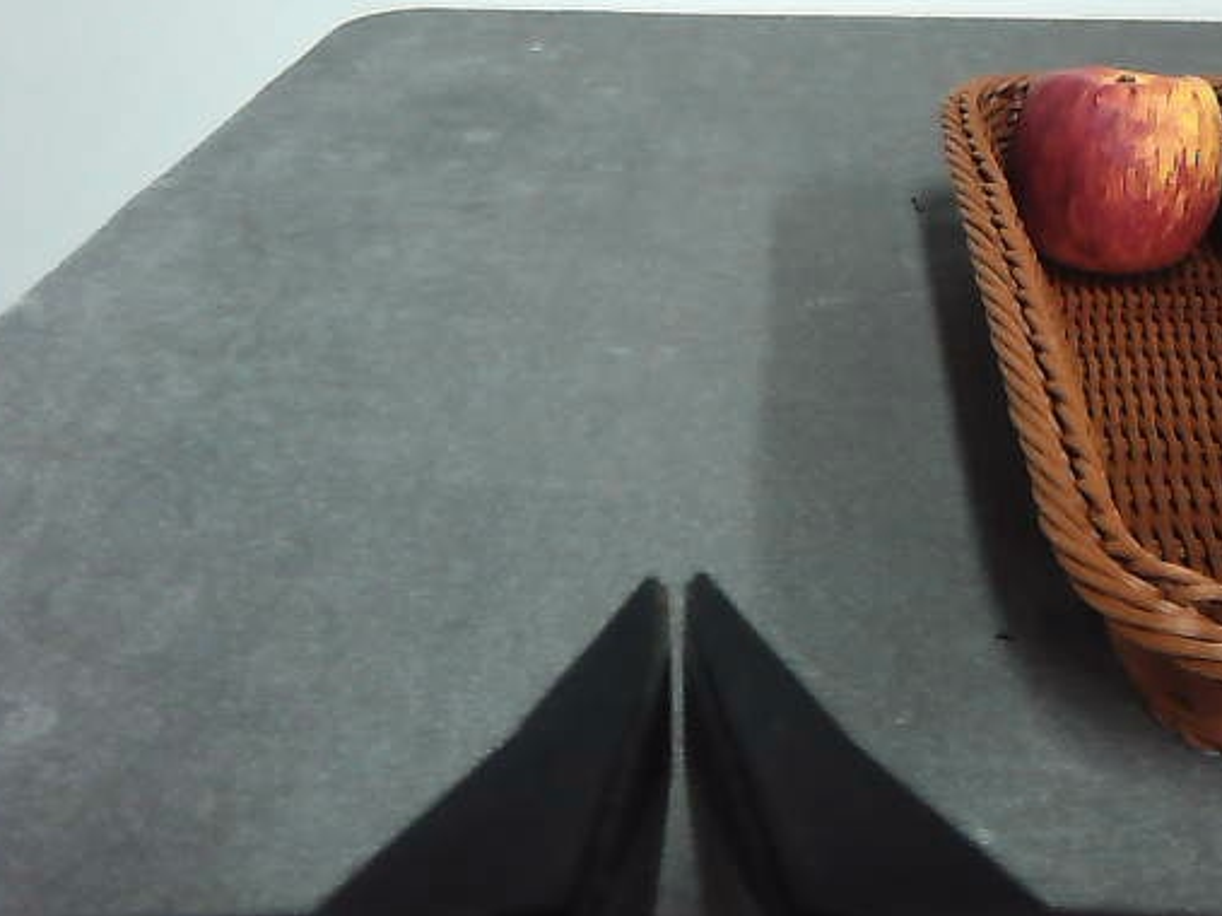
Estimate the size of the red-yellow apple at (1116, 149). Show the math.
Actual span ≈ 6.8 cm
Endpoints: (1102, 272), (1126, 71)
Apparent span = √((1126 − 1102)² + (272 − 71)²) = 202 px
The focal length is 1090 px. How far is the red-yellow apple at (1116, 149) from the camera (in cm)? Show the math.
Depth = focal length × actual span ÷ apparent span = 1090 × 6.8 ÷ 202 = 36.7 cm
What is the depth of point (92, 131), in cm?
76.7
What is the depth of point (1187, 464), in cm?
30.8
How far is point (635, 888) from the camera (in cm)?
9.6
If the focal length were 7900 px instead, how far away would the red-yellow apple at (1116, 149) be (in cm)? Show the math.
Depth = focal length × actual span ÷ apparent span = 7900 × 6.8 ÷ 202 = 265.9 cm
